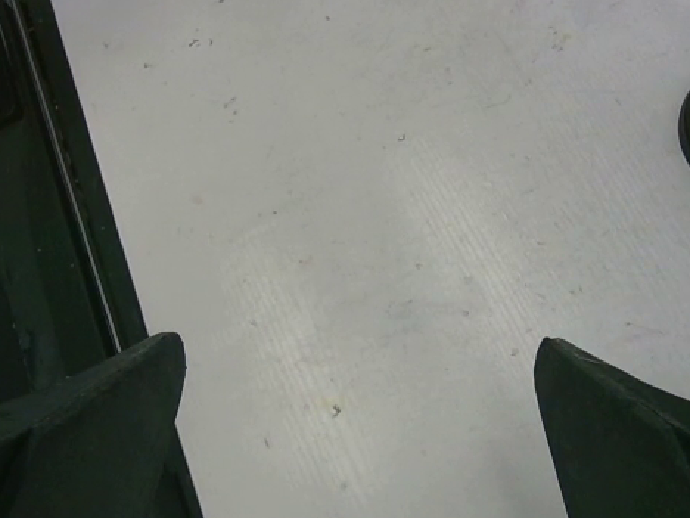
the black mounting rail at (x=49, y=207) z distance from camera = 0.470 m
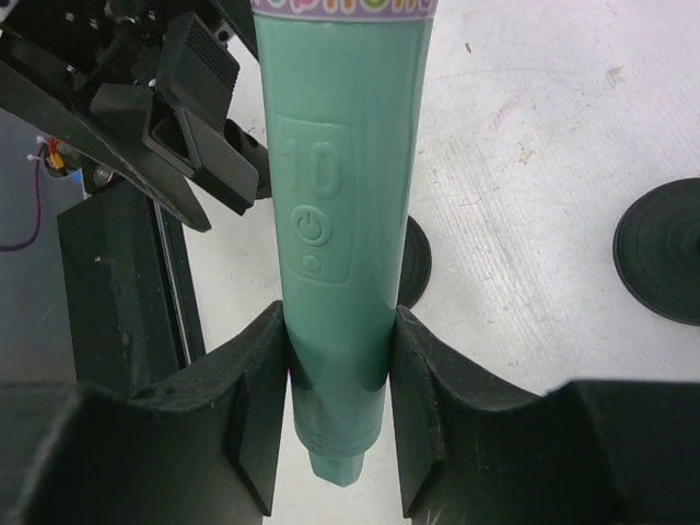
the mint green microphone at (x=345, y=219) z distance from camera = 0.093 m
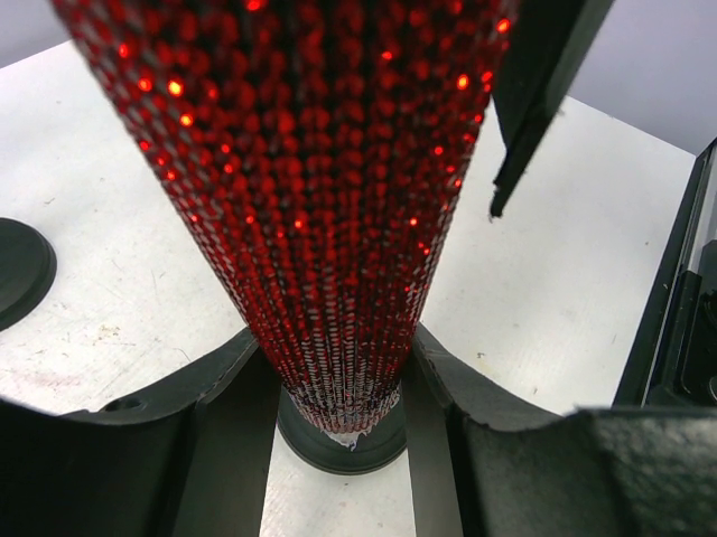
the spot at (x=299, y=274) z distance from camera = 0.069 m
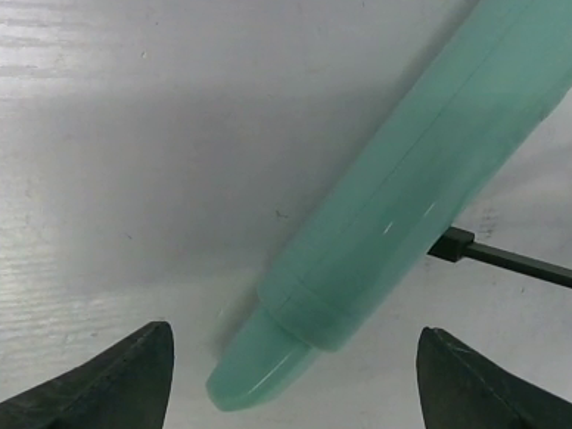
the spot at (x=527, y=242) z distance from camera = 0.206 m
